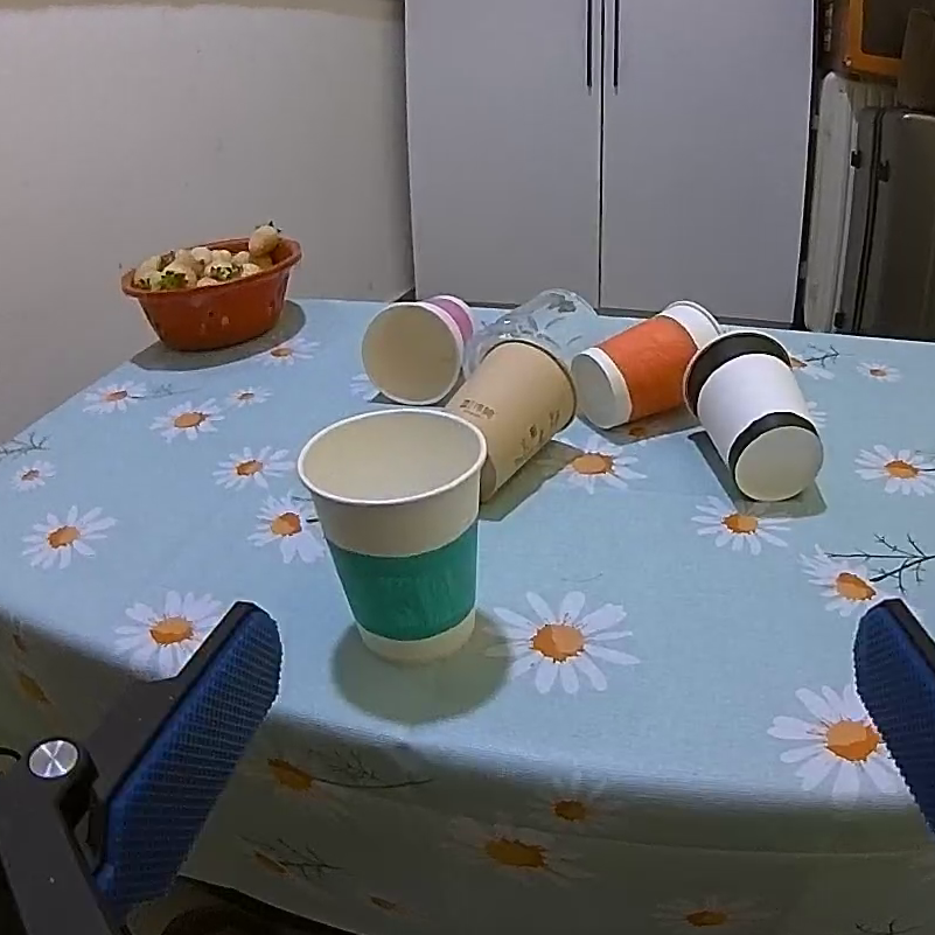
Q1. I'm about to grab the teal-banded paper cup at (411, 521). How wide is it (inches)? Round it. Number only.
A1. 2

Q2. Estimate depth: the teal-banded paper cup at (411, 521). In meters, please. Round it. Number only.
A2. 0.25

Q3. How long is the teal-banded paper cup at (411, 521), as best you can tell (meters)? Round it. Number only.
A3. 0.11

